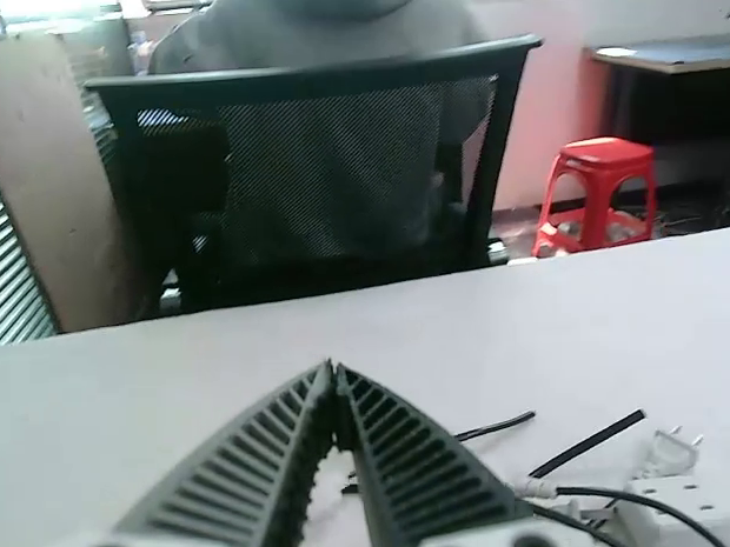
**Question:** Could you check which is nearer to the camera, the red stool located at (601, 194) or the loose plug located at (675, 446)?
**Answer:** the loose plug

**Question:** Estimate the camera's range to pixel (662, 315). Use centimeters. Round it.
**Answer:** approx. 42 cm

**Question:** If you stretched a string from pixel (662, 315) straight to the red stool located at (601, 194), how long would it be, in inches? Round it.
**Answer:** approx. 56 in

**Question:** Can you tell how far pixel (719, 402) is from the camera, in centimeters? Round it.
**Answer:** approx. 33 cm

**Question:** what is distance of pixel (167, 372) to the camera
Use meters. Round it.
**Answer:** approx. 0.47 m

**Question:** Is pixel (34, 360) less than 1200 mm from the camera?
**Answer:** yes

